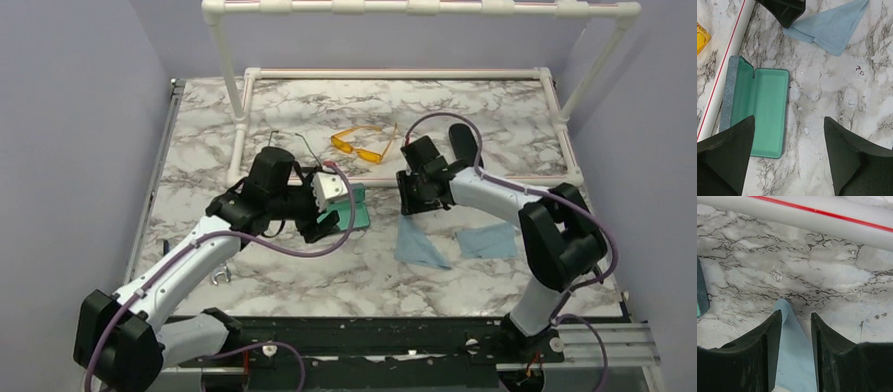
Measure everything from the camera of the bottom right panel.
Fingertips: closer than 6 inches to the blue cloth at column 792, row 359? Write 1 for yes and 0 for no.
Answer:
1
